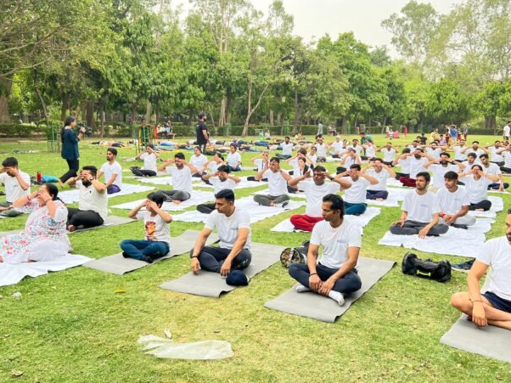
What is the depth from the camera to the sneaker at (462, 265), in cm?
632.4
